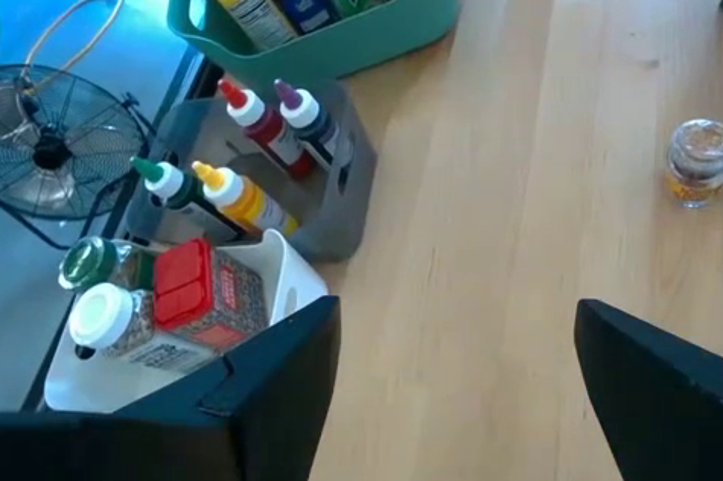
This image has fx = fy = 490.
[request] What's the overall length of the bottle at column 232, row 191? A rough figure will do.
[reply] 3 inches
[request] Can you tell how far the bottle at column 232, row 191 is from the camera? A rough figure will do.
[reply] 15 inches
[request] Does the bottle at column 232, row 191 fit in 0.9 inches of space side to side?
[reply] no
